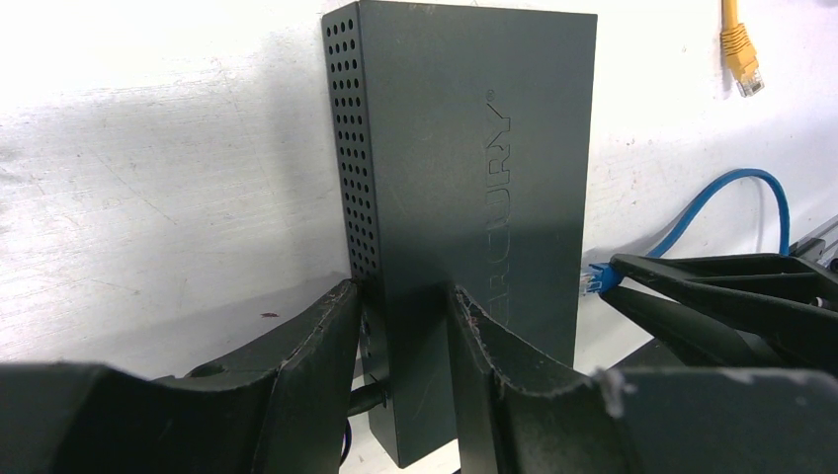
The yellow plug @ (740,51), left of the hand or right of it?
right

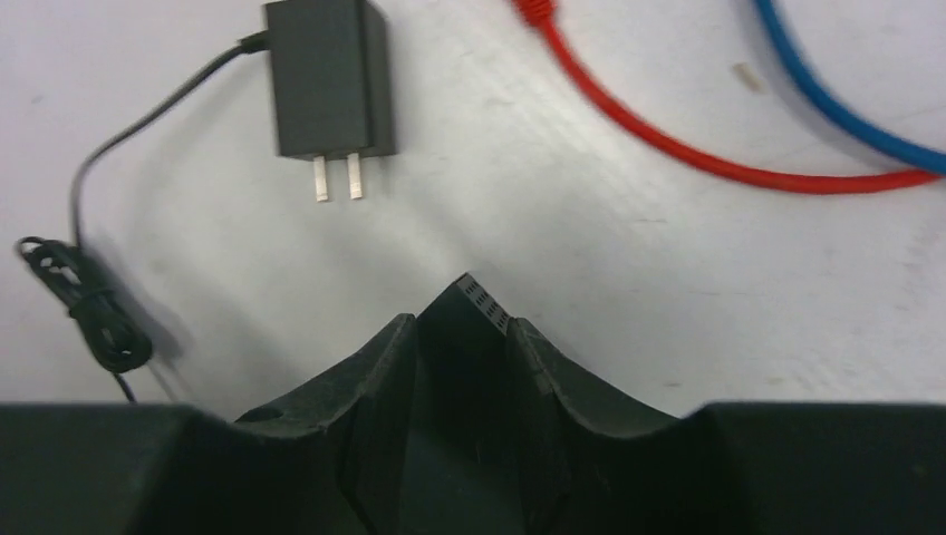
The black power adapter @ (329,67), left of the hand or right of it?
left

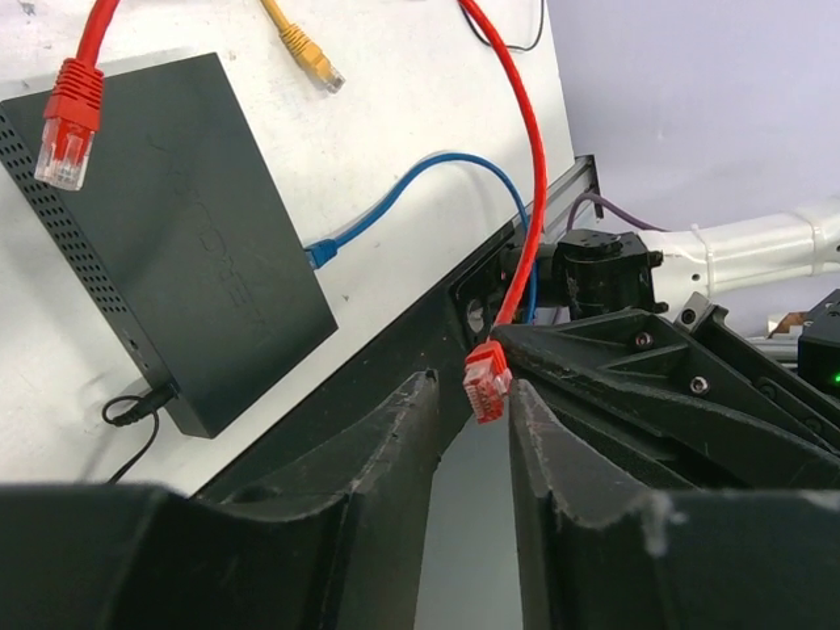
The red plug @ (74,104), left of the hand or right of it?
left

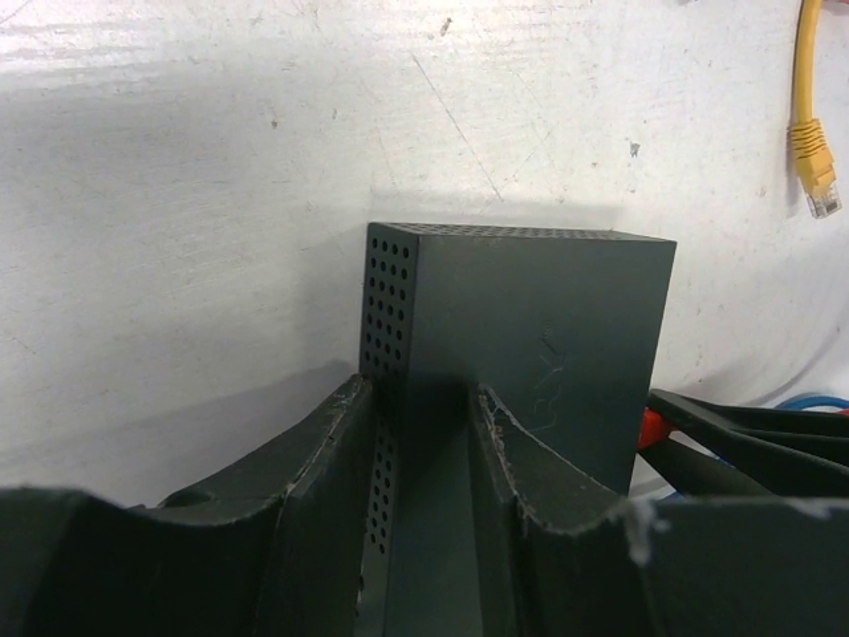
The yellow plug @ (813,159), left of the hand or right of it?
right

